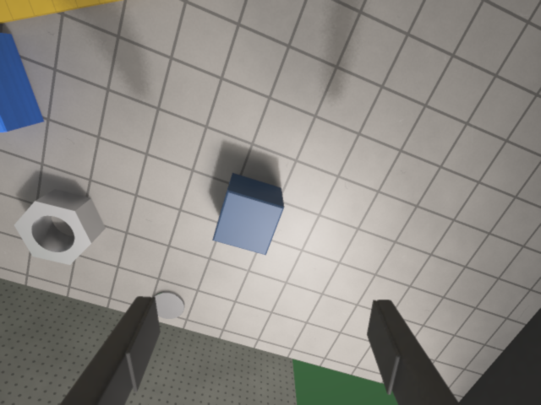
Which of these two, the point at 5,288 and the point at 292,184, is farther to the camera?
the point at 5,288

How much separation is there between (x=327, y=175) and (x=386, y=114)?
0.04 metres

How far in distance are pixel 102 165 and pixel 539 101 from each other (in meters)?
0.22

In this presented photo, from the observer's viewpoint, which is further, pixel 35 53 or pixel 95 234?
pixel 95 234

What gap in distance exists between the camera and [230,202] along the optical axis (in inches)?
5.97

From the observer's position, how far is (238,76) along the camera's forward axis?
0.16 m

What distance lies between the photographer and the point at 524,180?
0.18 metres

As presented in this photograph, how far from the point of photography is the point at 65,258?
17.3 cm

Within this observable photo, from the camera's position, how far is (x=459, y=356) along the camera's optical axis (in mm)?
228

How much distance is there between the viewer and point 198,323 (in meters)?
0.21

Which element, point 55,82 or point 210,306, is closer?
point 55,82

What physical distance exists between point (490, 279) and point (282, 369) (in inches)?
19.09

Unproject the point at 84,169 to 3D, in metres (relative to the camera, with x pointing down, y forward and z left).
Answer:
(-0.017, 0.172, 0.096)

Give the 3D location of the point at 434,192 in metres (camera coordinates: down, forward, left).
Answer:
(-0.005, 0.181, -0.089)

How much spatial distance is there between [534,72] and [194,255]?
0.20 meters

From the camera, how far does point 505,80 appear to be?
0.16 m

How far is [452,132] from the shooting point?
0.17m

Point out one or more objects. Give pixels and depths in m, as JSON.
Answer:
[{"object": "coin", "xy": [169, 305], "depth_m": 0.204}, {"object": "nut", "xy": [51, 237], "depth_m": 0.178}, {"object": "cube", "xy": [249, 214], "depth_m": 0.154}]
